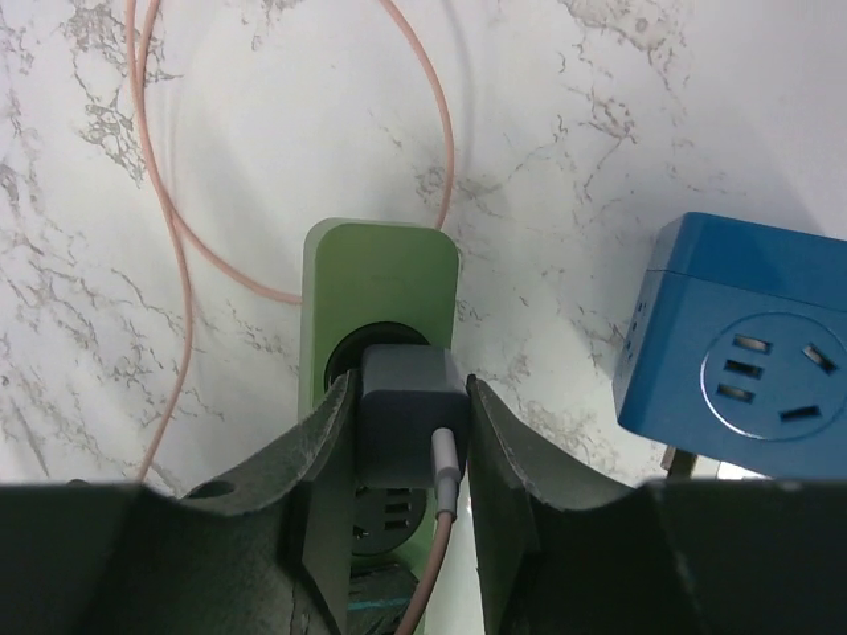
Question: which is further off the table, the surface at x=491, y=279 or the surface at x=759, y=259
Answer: the surface at x=759, y=259

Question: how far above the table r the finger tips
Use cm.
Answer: approximately 6.2 cm

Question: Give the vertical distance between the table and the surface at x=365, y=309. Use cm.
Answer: approximately 5.6 cm

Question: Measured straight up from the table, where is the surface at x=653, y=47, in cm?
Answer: approximately 0.0 cm

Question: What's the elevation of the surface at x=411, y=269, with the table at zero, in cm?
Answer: approximately 5.0 cm

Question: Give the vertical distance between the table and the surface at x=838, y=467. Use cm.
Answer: approximately 6.0 cm

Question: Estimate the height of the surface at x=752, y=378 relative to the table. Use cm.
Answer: approximately 6.0 cm

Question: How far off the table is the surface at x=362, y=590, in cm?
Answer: approximately 5.5 cm

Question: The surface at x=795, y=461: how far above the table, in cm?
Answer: approximately 6.0 cm

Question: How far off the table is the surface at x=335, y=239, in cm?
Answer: approximately 6.1 cm

